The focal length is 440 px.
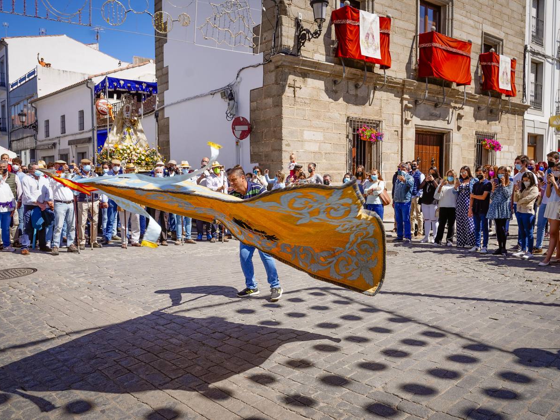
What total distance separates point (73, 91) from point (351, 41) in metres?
20.9

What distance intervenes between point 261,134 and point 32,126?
2627 cm

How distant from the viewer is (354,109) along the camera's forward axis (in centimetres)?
1461

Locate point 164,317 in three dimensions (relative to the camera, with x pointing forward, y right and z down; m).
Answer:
(5.24, -1.34, 1.25)

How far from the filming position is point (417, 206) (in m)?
12.0

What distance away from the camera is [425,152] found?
56.0 ft

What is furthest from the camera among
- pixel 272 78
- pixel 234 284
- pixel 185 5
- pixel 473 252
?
pixel 185 5

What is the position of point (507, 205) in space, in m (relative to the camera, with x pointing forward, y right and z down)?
(9.15, 4.77, -0.10)

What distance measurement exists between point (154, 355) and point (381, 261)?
2.27 m

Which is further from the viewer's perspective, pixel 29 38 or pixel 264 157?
pixel 29 38

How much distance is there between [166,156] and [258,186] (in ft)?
45.0

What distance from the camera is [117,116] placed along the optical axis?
1435 centimetres

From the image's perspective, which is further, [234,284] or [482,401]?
[234,284]

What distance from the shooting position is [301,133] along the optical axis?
1352cm

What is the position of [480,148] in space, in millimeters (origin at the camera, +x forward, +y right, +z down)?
(18843, 8637, -2644)

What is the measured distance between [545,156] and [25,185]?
23130 millimetres

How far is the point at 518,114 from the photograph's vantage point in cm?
2031

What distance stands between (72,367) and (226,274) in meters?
3.63

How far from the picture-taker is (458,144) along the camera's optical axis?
17638 millimetres

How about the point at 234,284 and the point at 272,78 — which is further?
the point at 272,78

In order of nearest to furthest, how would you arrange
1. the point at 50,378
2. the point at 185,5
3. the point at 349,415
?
the point at 349,415 < the point at 50,378 < the point at 185,5

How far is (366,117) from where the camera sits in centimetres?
1486

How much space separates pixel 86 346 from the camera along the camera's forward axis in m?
4.38
